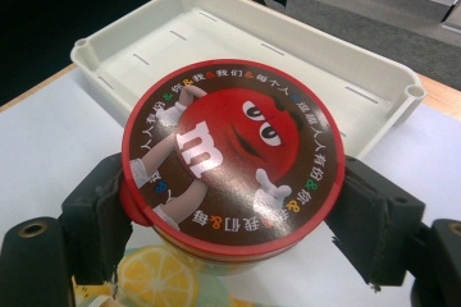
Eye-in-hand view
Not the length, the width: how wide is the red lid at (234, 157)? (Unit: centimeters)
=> 6.4 centimeters
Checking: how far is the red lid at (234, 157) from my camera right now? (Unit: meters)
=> 0.081 meters
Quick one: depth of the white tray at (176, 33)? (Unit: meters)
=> 0.378 meters
